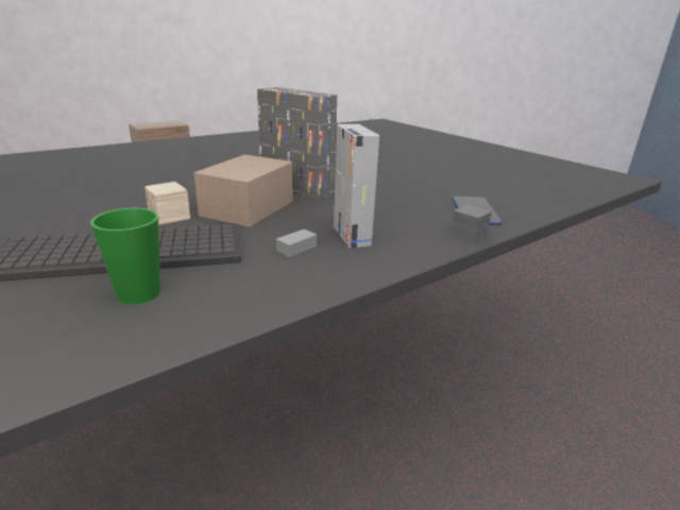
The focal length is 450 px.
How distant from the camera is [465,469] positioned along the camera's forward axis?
1.230 metres

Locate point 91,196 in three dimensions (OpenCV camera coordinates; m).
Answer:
(-0.523, -0.124, 0.956)

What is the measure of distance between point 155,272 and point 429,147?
113.6 centimetres

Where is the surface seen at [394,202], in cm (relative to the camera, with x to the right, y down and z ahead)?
(12.0, -11.5, 99.2)

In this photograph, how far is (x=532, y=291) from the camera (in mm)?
2124

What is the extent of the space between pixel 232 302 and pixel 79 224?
0.408 m

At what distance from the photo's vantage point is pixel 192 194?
987 millimetres

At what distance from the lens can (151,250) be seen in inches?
22.39

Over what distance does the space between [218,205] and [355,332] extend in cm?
105.6

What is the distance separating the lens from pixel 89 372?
18.50 inches

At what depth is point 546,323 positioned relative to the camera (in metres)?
1.886

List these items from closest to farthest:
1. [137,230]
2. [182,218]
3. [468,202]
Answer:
[137,230] → [182,218] → [468,202]

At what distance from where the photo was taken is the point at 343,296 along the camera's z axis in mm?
625

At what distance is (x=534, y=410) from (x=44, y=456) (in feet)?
4.685

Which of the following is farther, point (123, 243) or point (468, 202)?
point (468, 202)

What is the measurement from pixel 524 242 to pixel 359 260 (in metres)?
0.354

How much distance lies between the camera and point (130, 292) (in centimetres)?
57.8

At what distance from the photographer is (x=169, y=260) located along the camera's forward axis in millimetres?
675

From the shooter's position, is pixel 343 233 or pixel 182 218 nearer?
pixel 343 233

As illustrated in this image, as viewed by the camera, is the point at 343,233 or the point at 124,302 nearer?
the point at 124,302

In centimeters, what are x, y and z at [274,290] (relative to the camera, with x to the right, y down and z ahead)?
(-9.1, 5.0, 63.3)

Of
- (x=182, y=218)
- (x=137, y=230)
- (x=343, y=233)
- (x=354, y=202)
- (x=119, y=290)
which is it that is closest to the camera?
(x=137, y=230)

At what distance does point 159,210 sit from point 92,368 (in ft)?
1.318
